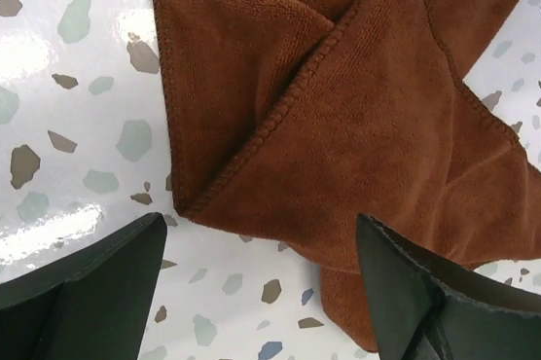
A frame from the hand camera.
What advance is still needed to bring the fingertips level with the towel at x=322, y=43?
6.7 cm
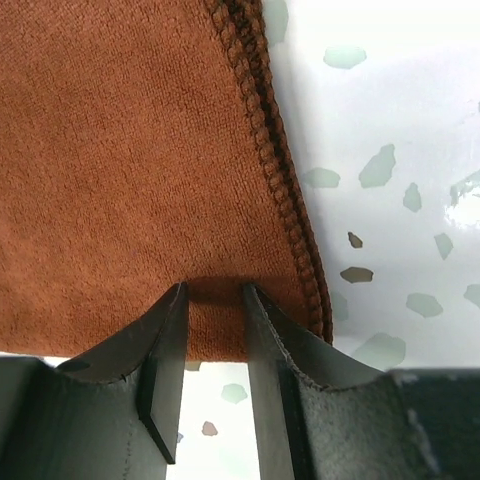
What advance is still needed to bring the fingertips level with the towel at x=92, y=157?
4.2 cm
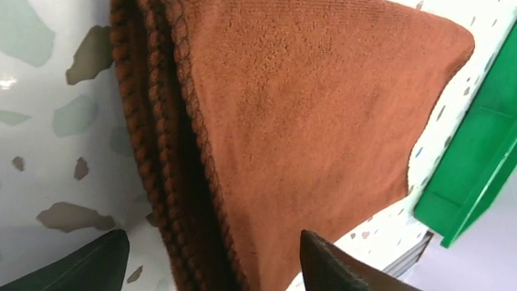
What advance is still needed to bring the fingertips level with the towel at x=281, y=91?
5.0 cm
